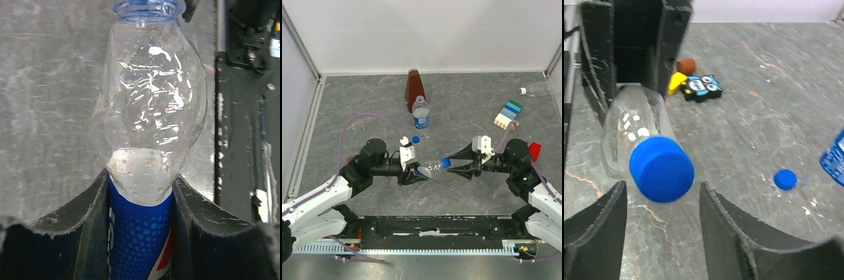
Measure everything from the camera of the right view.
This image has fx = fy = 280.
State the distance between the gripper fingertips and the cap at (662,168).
2.0 centimeters

